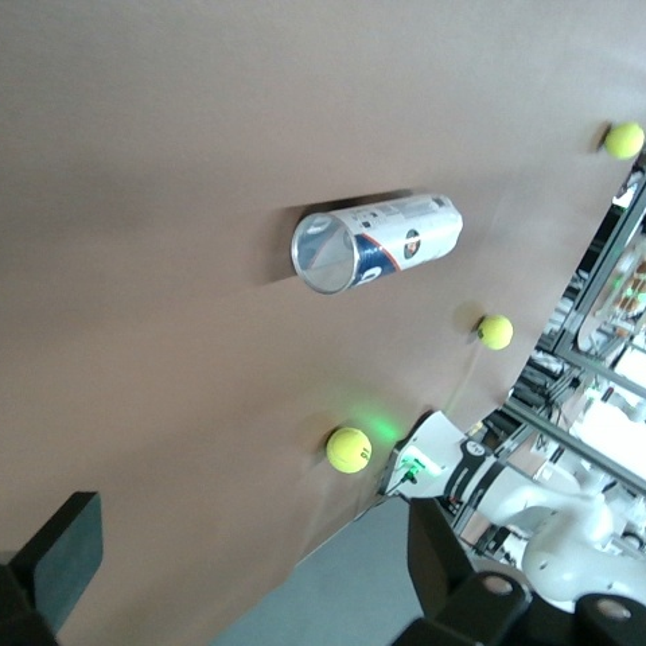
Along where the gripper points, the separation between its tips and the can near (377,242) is 13 inches.
